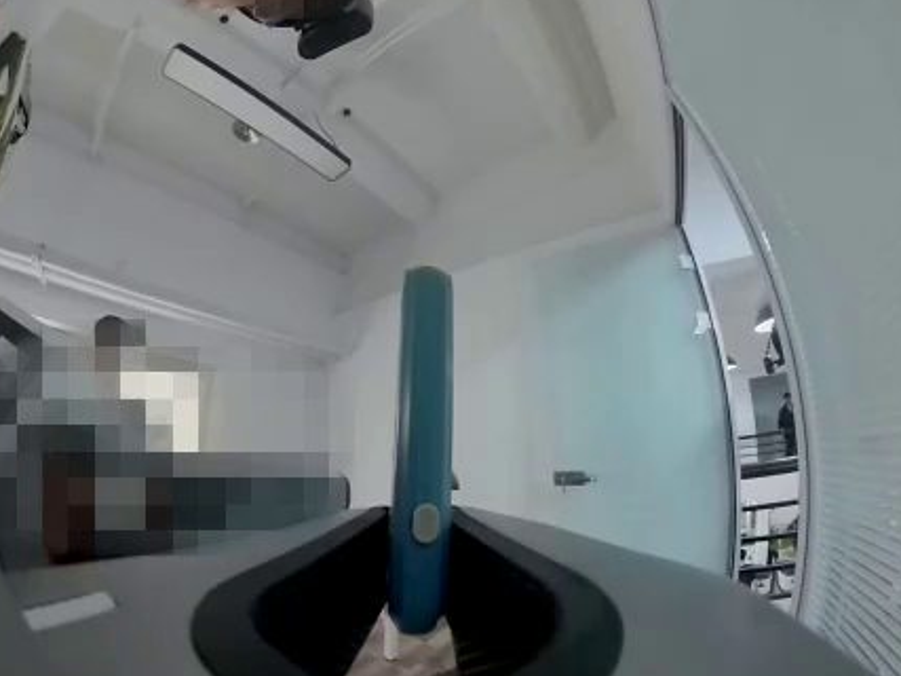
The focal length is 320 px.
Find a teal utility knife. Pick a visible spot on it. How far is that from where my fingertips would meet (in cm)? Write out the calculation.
Where the fingertips would meet: pixel (400, 503), depth: about 10.7 cm
Teal utility knife: pixel (423, 453), depth: about 8.8 cm
Forward = object depth - fingertip depth = 8.8 - 10.7 = -1.9 cm
Right of the fingertips: about 0.8 cm
Down from the fingertips: about -2.5 cm
Distance = sqrt(forward^2 + right^2 + down^2) = sqrt((-1.9)^2 + 0.8^2 + (-2.5)^2) = 3.2 cm
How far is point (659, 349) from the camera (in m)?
1.443
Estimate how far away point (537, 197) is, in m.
2.205
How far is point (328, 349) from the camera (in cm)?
292.6
